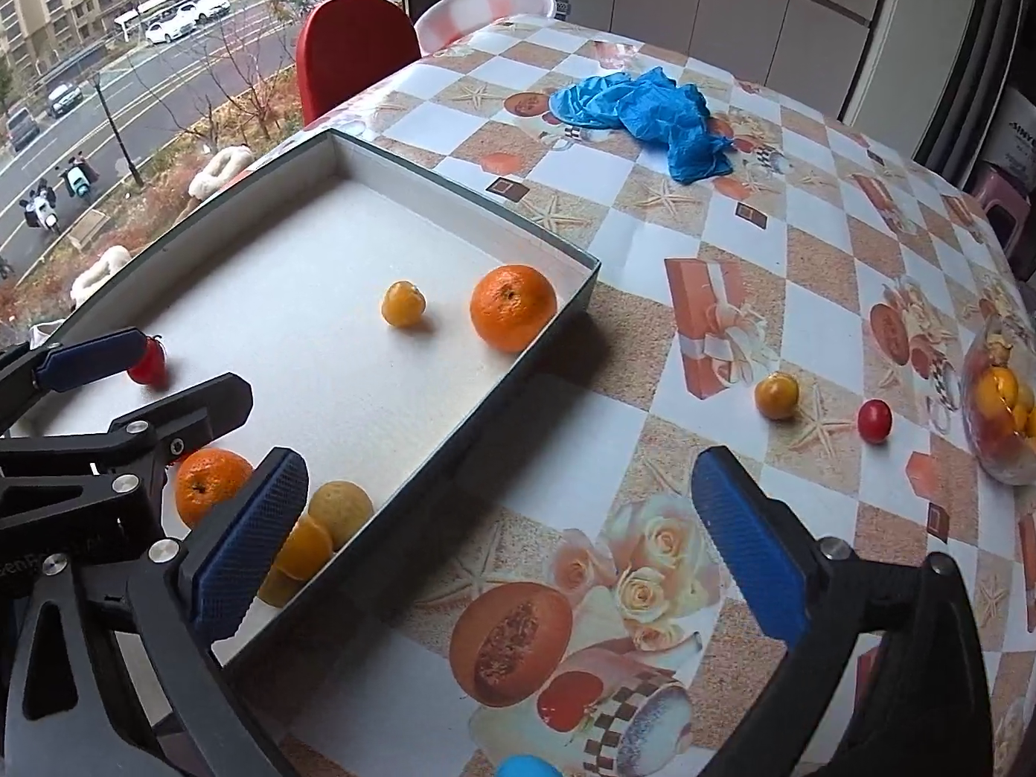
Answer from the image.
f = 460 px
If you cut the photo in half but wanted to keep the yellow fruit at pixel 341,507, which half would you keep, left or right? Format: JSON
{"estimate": "left"}
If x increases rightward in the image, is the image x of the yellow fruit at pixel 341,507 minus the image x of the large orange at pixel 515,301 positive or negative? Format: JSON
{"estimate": "negative"}
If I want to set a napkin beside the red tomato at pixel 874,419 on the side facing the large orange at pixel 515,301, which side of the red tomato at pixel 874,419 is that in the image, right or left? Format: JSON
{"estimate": "left"}
